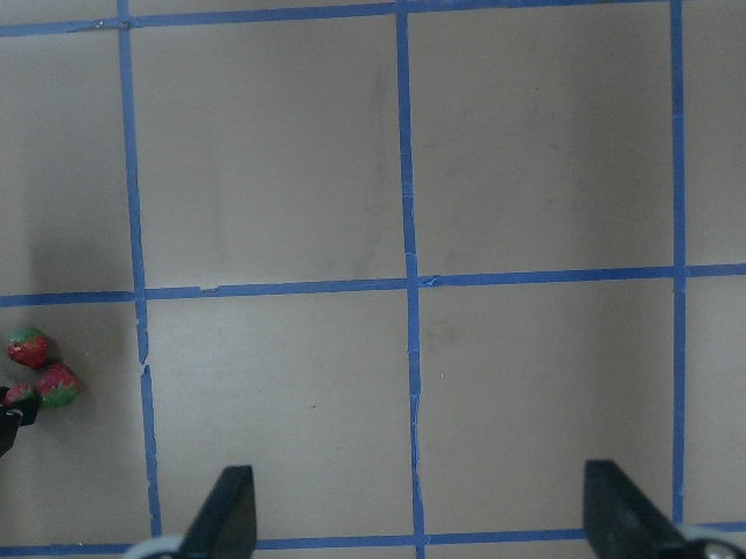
To center the gripper on the strawberry at (27, 344), go left or right?
left
Compute the depth of the strawberry at (27, 344) in camera coordinates. Report lengths in mm.
462
